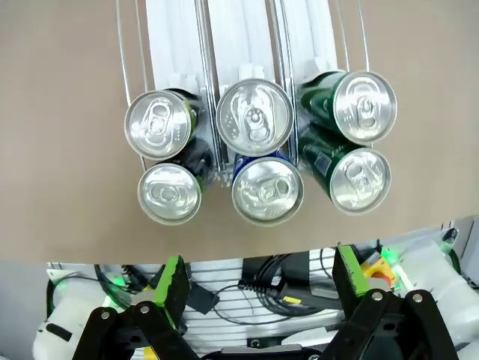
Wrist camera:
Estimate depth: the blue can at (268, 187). around 18.7 centimeters
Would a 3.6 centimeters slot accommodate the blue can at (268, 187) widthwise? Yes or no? no
